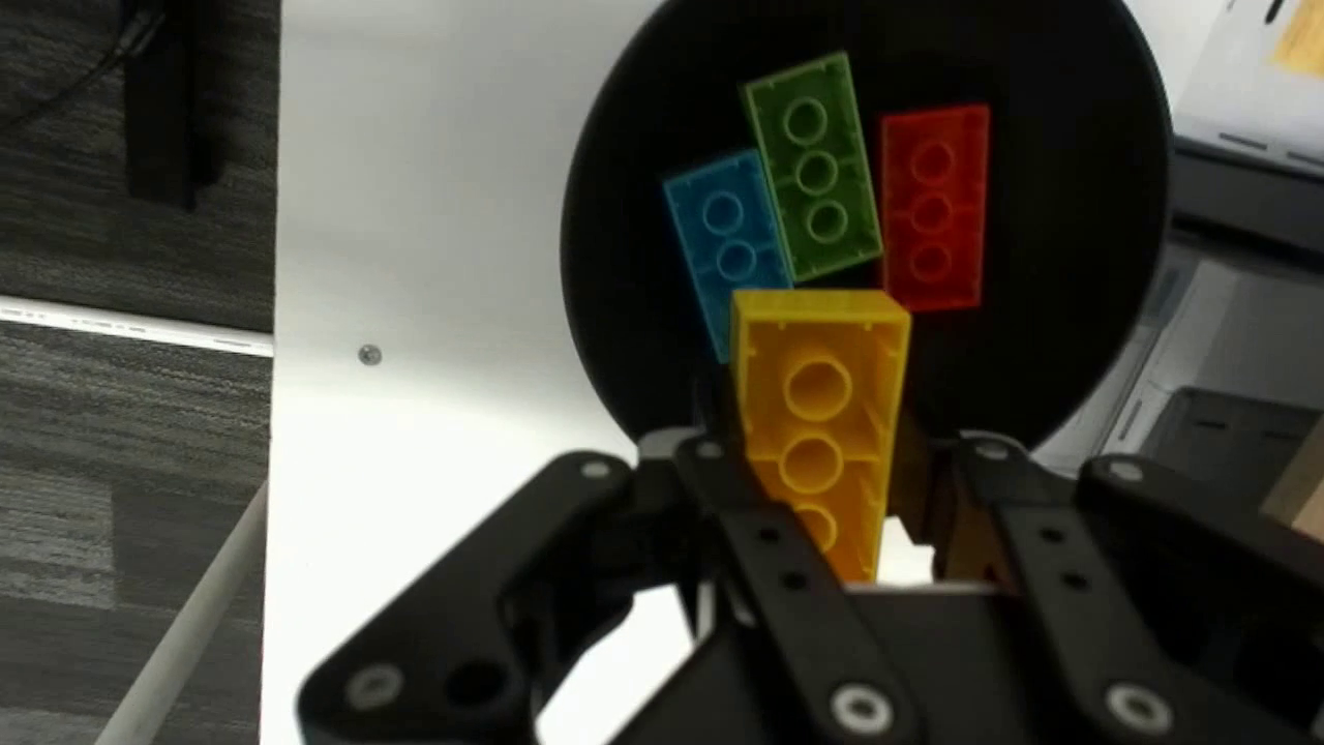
> How wide does the red block at [935, 206] measure?
about 31 millimetres
> The red block at [935, 206] — how long is it?
about 61 millimetres
> Estimate the camera's range to the blue block at [724, 224].
about 228 millimetres
> Check which of the red block at [935, 206] and the yellow block at [816, 356] is farther from the camera.
the red block
